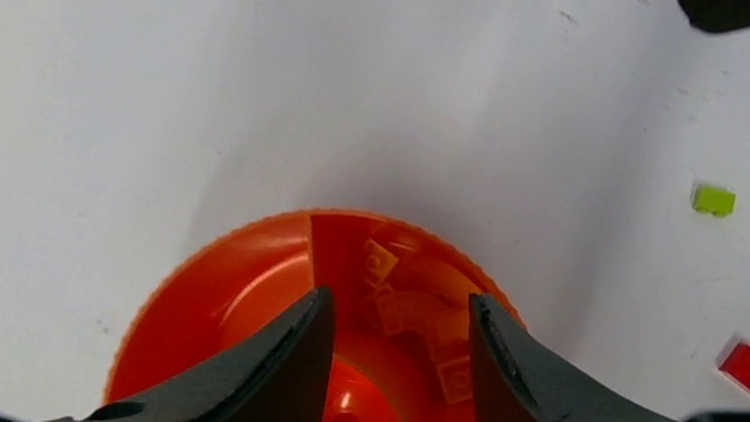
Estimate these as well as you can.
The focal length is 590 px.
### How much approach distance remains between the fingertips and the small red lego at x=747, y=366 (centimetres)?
4.0 centimetres

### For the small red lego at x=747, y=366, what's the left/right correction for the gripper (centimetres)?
15.1 centimetres to the right

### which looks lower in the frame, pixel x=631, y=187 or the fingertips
the fingertips

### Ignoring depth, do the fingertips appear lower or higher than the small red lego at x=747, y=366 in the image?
higher

